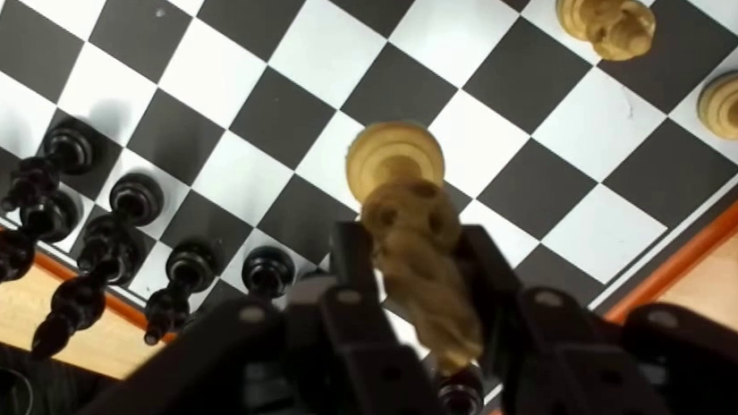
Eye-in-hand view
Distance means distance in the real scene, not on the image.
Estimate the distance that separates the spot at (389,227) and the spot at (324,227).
0.172 m
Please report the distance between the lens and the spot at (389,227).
0.164 m
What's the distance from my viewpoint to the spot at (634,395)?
0.098 m
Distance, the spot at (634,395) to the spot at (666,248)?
0.252 m
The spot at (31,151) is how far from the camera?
0.330 m
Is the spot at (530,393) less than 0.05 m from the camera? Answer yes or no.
no
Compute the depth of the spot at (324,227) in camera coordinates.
0.334 m
